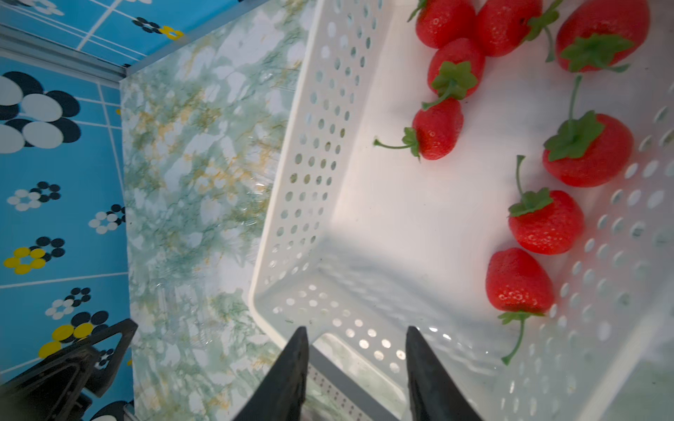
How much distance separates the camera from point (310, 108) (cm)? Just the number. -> 17.5
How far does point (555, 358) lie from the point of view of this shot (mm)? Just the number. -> 130
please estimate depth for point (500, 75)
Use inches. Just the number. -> 6.8
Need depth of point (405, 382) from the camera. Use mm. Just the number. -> 178
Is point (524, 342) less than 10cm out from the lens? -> No.
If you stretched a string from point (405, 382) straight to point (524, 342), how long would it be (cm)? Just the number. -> 9.0
